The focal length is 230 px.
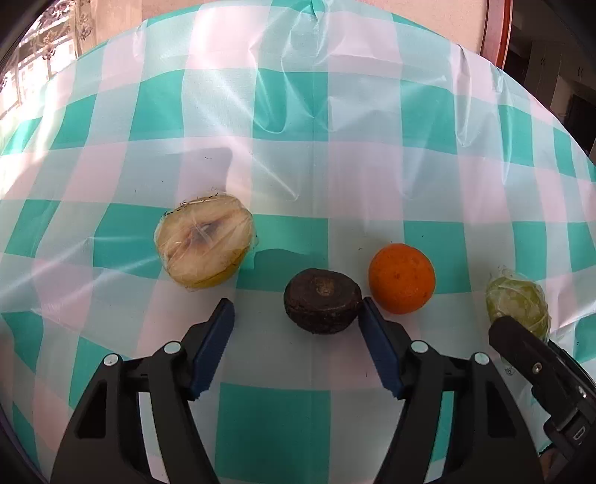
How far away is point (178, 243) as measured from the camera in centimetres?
11.9

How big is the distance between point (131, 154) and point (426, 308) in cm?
25.1

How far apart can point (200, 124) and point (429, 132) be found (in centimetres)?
17.7

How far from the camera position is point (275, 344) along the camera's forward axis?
116mm

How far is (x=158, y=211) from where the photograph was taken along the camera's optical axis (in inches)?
5.81

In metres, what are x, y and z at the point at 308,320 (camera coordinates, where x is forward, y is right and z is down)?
(0.104, 0.005, 0.036)

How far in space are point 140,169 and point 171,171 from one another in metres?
0.03

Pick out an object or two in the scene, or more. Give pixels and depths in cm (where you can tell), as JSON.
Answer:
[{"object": "wrapped halved yellow fruit", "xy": [204, 242], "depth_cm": 12.1}, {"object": "teal-and-white checked plastic cloth", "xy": [289, 111], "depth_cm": 14.7}, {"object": "dark brown fruit", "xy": [321, 305], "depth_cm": 10.4}, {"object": "wrapped green fruit", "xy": [517, 302]}]

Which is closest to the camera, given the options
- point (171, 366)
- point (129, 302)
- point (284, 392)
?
point (171, 366)

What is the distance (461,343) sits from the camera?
113 millimetres

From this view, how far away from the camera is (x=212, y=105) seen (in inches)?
5.38

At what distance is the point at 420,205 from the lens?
0.517ft

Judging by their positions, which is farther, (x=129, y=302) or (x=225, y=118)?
(x=225, y=118)

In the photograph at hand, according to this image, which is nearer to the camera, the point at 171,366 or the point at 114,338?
the point at 171,366

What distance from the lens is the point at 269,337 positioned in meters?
0.12

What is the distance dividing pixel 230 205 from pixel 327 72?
0.12 metres

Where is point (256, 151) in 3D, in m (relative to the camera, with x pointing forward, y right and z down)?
(0.154, -0.030, -0.067)

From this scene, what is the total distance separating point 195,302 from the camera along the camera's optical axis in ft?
0.42
